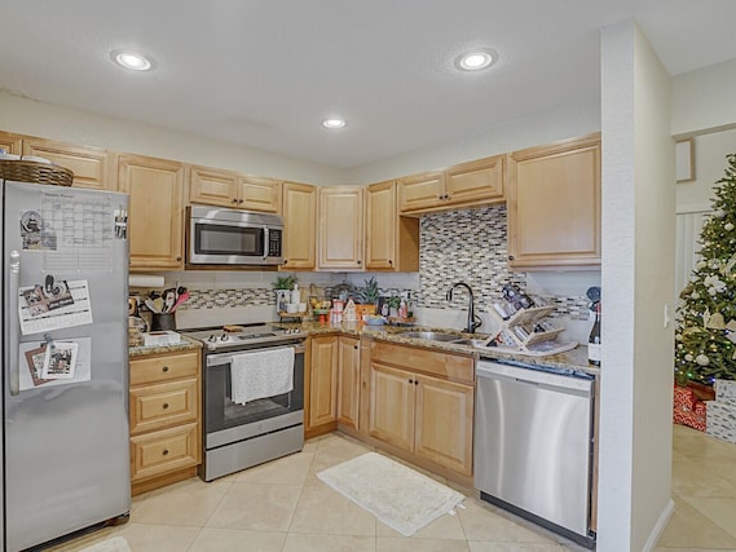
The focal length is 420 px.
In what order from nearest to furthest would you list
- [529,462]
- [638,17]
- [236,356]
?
[638,17] < [529,462] < [236,356]

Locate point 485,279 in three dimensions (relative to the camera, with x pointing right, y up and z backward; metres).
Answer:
(0.90, -0.03, -3.25)

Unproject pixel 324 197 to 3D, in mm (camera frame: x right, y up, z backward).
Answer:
(-398, 704, -3705)

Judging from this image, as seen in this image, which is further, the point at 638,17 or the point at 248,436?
the point at 248,436

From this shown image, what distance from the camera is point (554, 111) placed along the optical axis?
2.83m

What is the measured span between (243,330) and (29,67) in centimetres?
206

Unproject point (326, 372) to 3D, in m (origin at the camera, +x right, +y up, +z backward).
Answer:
(-0.34, -0.78, -3.33)

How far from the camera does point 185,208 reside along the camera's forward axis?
293 cm

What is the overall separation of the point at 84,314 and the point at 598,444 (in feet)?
8.38

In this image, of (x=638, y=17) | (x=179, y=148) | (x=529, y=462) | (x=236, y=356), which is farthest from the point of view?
(x=179, y=148)

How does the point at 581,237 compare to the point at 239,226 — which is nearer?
the point at 581,237

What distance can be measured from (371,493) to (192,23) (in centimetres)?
267

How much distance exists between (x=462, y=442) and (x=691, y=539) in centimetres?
117

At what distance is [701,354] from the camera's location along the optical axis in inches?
145

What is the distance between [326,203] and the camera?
3708 millimetres

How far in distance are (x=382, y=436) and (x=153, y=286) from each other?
1.97 m

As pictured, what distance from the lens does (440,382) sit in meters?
2.70

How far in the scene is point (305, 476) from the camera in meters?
2.74

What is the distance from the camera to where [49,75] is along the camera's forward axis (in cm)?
225

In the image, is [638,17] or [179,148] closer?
[638,17]

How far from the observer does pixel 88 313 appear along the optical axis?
6.60 ft

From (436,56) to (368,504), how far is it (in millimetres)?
2470

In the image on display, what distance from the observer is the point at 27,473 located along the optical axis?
1.87 metres
